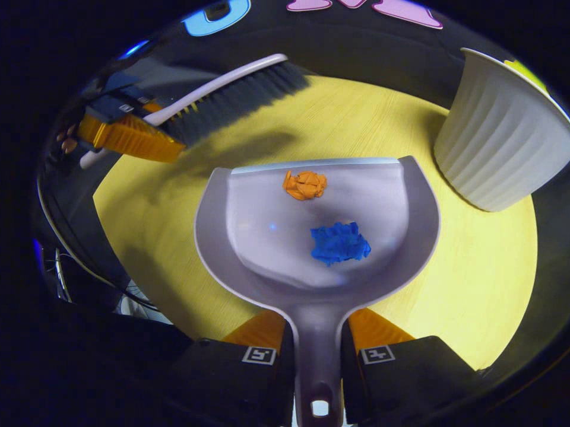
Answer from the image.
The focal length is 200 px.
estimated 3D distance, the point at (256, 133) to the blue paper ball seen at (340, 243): 0.238 metres
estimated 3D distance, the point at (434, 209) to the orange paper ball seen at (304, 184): 0.115 metres
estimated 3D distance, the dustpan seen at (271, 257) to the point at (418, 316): 0.157 metres
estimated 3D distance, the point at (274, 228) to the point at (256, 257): 0.034 metres
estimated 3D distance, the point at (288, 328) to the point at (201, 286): 0.135 metres
